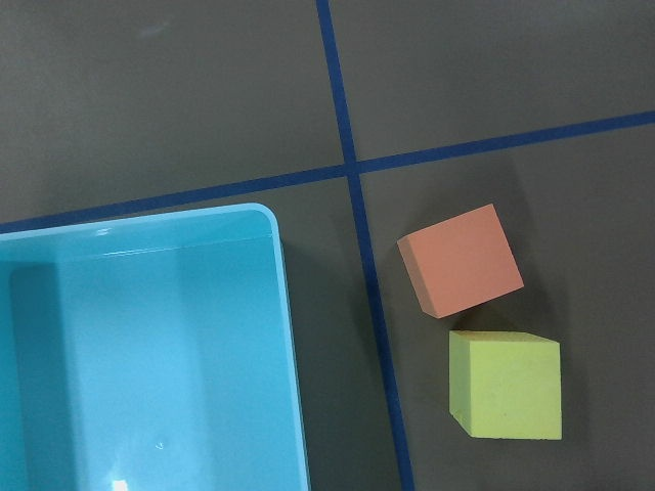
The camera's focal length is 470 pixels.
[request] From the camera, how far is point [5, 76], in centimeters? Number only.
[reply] 39.4
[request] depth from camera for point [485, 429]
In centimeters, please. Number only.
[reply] 31.9
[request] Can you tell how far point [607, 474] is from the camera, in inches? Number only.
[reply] 14.6
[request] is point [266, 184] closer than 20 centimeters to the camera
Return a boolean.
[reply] False
